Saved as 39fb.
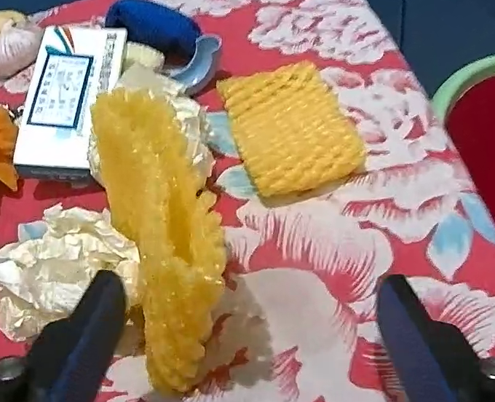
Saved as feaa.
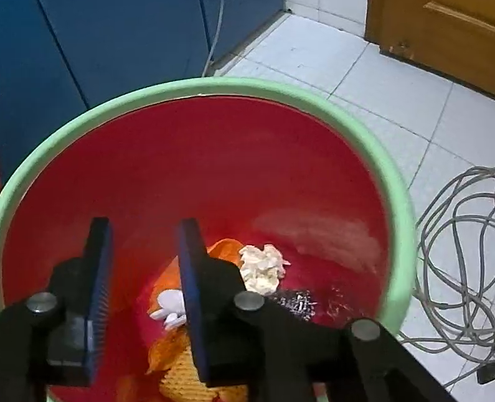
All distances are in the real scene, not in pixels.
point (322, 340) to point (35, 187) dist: 22 cm
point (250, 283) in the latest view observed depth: 40 cm
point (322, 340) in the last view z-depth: 8 cm
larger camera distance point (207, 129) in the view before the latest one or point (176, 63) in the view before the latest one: point (176, 63) in the view before the latest one
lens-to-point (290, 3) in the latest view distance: 116 cm
